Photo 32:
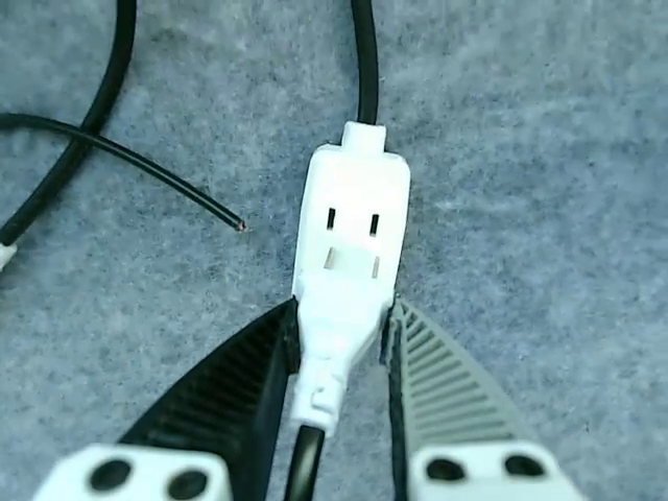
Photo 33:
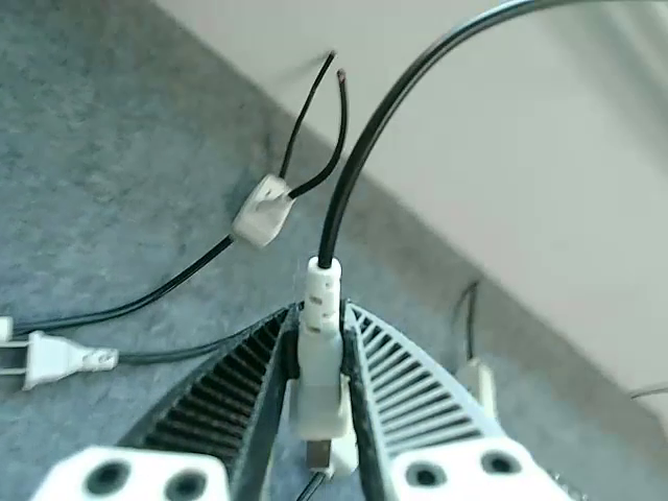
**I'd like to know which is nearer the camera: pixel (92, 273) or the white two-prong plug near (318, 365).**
the white two-prong plug near (318, 365)

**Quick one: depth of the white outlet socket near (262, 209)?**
about 0.326 metres

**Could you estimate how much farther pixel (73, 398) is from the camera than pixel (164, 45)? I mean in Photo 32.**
about 0.039 metres

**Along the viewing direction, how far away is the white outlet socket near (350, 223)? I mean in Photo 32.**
about 0.127 metres

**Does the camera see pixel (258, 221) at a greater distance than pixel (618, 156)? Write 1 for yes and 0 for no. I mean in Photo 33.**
0

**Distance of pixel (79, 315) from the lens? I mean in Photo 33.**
about 0.248 metres

